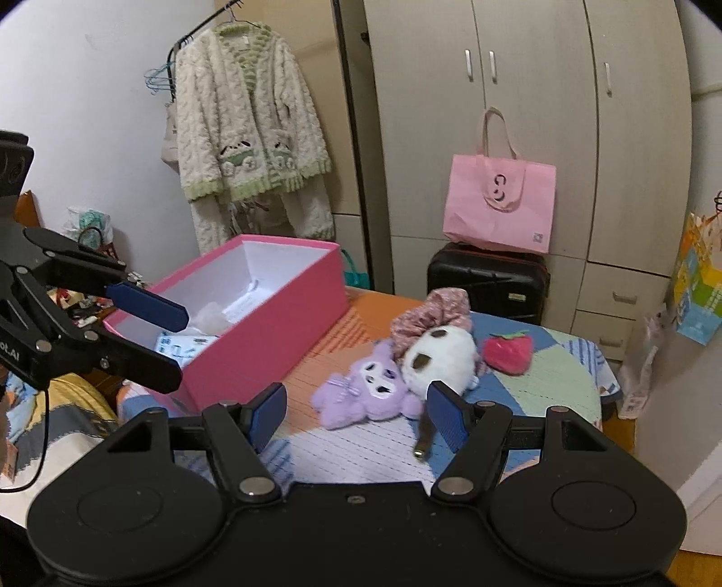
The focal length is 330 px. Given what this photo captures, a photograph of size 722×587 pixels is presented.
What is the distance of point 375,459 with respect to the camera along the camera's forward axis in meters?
0.30

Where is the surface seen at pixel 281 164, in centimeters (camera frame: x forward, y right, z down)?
(108.4, -25.7, -52.6)

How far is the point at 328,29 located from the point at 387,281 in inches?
42.22

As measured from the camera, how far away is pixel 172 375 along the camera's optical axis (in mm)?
140

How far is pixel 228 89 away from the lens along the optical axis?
84.3 cm

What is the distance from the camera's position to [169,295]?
0.45 metres

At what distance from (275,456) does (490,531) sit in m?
0.30

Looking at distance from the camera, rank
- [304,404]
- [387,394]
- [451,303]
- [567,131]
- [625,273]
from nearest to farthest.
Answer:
[387,394], [304,404], [451,303], [567,131], [625,273]

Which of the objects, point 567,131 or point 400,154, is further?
point 400,154

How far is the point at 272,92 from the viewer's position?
38.29 inches

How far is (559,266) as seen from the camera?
0.95 meters

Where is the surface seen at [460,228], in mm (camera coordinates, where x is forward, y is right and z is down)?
(912, 300, -247)

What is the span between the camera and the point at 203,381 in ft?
0.95

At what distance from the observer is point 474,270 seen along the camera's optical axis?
89.3cm

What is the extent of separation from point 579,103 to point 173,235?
1747mm

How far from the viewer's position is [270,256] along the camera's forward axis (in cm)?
54.0

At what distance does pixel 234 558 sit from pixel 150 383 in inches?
4.86

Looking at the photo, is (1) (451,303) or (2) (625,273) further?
(2) (625,273)

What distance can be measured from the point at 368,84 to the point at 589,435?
1.42m

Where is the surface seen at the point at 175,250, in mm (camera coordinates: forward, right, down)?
(1499, -896, -319)

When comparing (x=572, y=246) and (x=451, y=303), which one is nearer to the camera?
(x=451, y=303)

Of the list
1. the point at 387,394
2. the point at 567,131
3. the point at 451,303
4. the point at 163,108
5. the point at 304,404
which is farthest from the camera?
the point at 163,108

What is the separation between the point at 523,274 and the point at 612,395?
0.47 m
